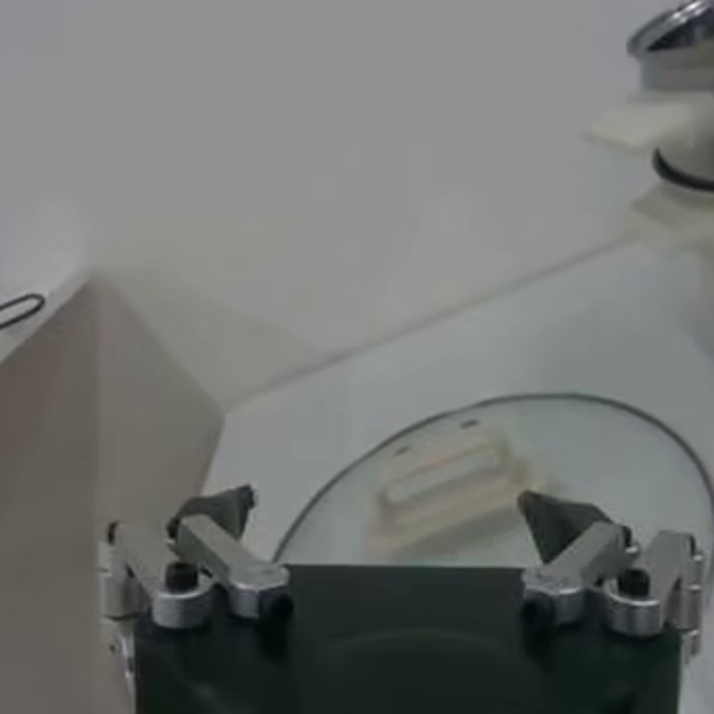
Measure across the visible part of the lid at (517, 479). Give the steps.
Physical size ≈ 25.8 cm
Opposite edges: (335, 478), (711, 482)
Size in pixels = √((711 - 335)² + (482 - 478)²) = 376 px
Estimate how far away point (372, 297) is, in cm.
70.5
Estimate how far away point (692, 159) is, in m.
0.363
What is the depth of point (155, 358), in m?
0.728
